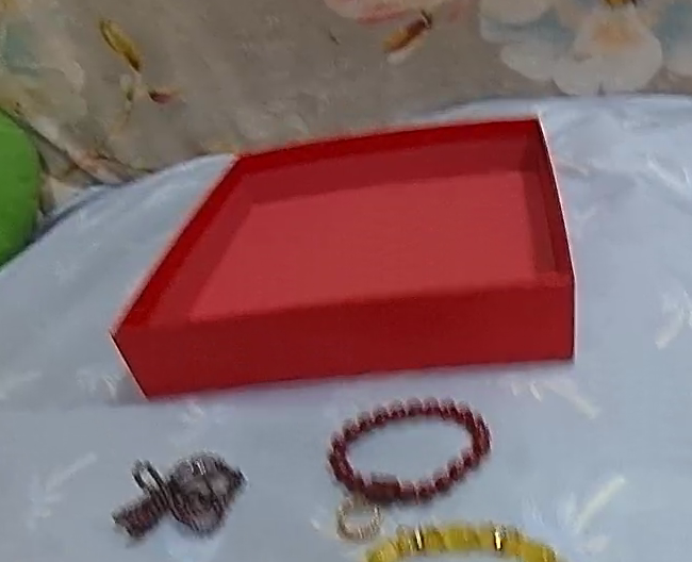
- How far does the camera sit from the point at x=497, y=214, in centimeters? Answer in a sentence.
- Measured from the camera, the point at x=497, y=214 is 45.7 cm away.
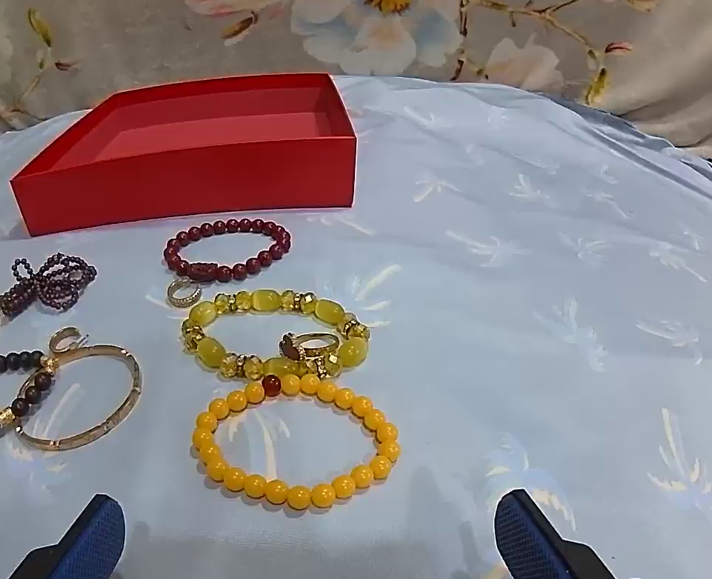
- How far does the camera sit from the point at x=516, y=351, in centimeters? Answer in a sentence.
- Measured from the camera, the point at x=516, y=351 is 19.7 cm away.
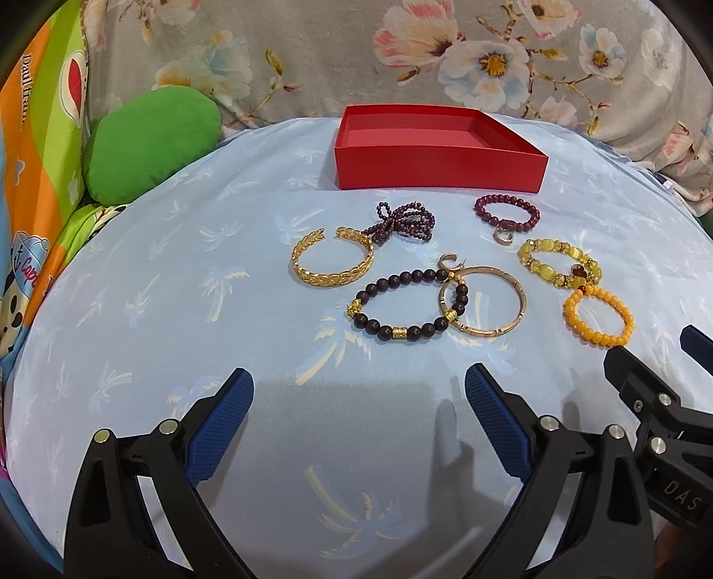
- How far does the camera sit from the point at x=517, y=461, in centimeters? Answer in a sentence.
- Measured from the camera, the point at x=517, y=461 is 6.1 cm away.
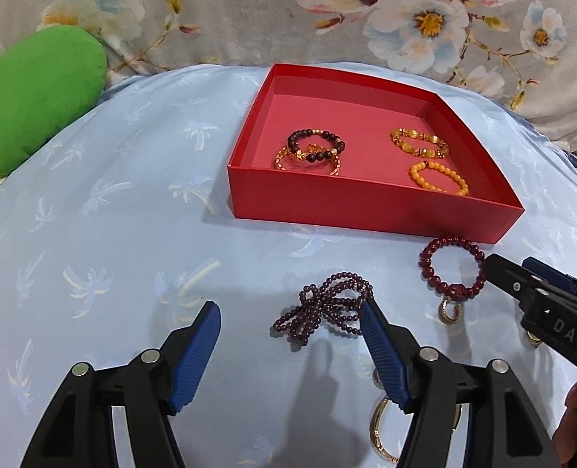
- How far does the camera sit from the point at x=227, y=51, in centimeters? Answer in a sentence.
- Measured from the camera, the point at x=227, y=51 is 40.5 cm away.
